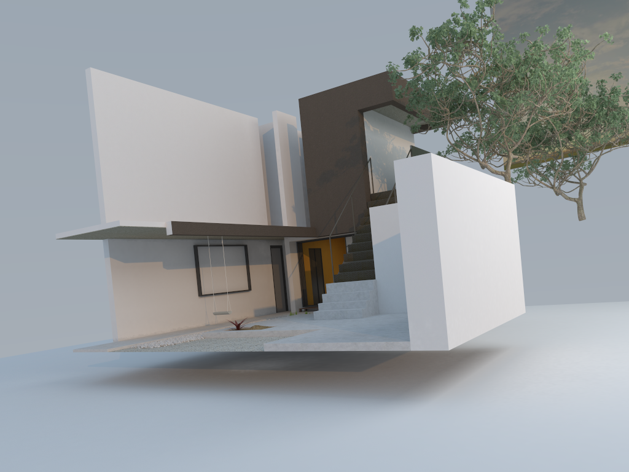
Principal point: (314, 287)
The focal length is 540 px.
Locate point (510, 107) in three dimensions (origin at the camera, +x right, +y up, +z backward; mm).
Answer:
(3854, 3545, -10684)

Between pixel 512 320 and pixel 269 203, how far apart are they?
7.90 metres

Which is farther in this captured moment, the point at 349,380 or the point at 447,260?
the point at 349,380

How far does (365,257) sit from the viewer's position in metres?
12.3

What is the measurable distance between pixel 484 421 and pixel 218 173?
10783 mm

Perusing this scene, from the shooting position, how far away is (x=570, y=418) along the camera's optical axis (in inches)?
215

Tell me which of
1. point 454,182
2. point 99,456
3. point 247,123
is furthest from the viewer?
point 247,123

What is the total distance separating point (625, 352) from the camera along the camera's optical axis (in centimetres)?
863

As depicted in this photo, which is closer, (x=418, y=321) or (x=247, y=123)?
(x=418, y=321)

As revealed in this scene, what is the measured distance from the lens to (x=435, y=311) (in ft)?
21.4

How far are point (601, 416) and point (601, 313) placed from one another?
9.82 metres

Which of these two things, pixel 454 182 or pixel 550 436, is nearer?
pixel 550 436

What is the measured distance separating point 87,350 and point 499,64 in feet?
32.9

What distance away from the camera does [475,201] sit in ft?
25.6

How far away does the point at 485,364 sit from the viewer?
8.76 metres

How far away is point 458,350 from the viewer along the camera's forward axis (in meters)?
10.4

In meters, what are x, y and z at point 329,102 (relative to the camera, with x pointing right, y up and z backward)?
(0.39, 4.83, -14.17)

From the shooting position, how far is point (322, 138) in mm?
14367

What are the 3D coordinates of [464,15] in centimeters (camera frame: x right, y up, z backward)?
(274, 497, -990)

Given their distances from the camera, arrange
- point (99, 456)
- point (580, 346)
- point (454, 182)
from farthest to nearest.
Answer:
1. point (580, 346)
2. point (454, 182)
3. point (99, 456)

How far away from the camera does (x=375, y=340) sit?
7.12 metres

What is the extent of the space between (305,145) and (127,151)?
15.7 ft

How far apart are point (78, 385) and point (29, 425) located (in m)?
3.19
